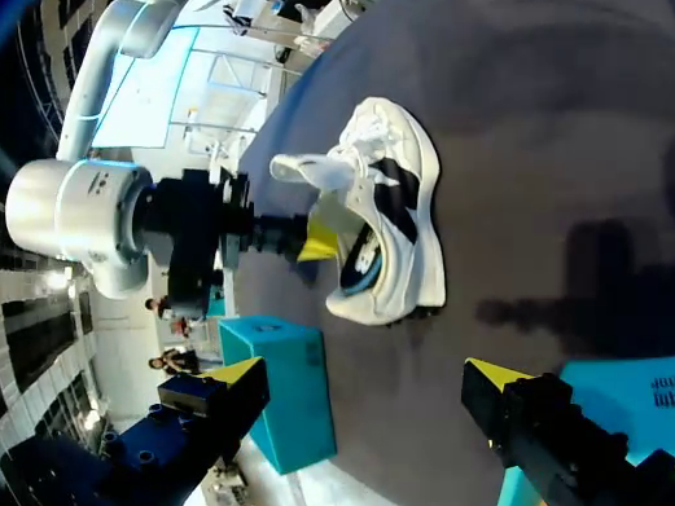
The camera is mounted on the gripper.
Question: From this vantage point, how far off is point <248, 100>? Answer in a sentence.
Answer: From the viewpoint of this photo, point <248, 100> is 333.7 cm away.

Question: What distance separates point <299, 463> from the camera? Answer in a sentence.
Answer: Relative to the camera, point <299, 463> sits at a depth of 42.8 cm.

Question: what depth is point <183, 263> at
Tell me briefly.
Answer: Looking through the camera, point <183, 263> is about 18.0 cm away.

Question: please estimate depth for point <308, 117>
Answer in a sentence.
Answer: From the look of it, point <308, 117> is 56.5 cm from the camera.

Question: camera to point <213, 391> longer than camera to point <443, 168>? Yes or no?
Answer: no

